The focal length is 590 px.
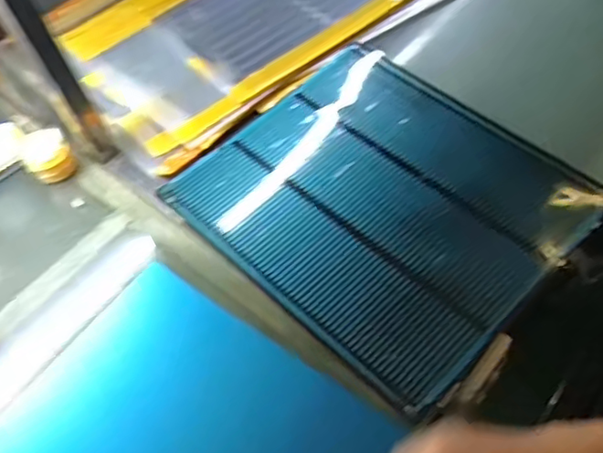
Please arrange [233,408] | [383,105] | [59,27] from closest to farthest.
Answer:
[233,408]
[383,105]
[59,27]

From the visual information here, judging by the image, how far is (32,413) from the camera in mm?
574

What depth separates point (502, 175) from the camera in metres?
0.678

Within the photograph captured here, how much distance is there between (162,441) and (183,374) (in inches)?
2.51

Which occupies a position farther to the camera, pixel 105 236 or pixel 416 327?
pixel 105 236

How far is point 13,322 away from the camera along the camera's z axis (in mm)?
637

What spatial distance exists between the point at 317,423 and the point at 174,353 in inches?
6.29

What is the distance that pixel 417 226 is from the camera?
0.643m

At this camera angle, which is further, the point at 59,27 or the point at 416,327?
the point at 59,27

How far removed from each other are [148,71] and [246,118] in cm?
16.0

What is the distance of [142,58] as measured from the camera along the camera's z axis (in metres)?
0.834

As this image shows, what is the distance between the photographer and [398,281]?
0.612 meters

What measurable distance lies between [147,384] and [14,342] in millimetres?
159

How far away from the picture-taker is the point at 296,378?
54.9cm

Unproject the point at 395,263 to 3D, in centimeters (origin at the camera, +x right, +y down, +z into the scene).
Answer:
(10.1, 4.0, 62.6)

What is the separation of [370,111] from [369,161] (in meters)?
0.089

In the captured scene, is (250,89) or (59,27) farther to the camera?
(59,27)

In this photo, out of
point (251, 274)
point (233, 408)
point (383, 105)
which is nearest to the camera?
point (233, 408)

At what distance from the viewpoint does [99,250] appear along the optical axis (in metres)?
0.676

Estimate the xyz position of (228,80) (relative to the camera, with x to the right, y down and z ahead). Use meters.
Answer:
(-0.091, -0.185, 0.772)

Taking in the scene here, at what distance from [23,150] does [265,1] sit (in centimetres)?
39.2

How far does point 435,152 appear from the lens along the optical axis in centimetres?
69.1

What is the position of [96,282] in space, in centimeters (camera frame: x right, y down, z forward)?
(-22.3, 6.2, 65.9)
